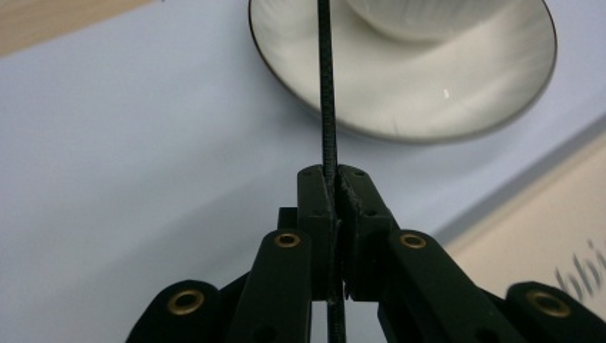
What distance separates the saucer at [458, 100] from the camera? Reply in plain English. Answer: Around 187 mm.
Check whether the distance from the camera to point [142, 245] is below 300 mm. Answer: Yes.
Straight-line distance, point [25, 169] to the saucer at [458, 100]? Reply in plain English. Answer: My estimate is 253 mm.
